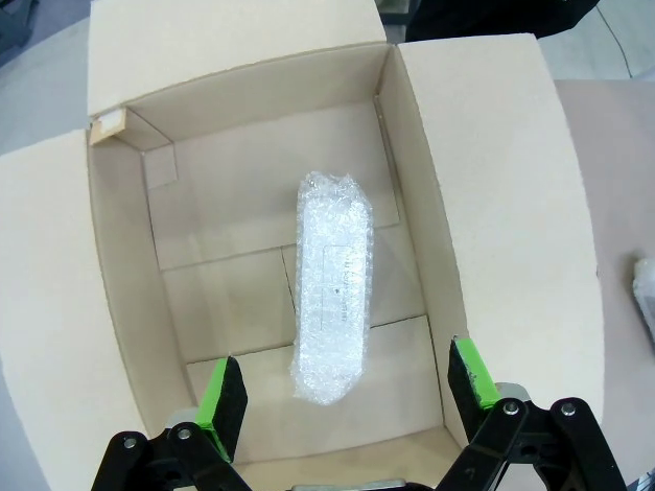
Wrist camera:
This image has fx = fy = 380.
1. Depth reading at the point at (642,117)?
35.6 cm.
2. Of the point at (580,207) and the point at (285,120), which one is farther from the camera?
The point at (285,120).
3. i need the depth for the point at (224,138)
35.1 cm.
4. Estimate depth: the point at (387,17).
114.6 cm.
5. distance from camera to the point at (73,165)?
24.4 cm.
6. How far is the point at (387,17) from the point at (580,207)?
118.6 cm.
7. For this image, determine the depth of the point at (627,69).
128.3 cm.
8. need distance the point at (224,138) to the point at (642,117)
52.8 cm.
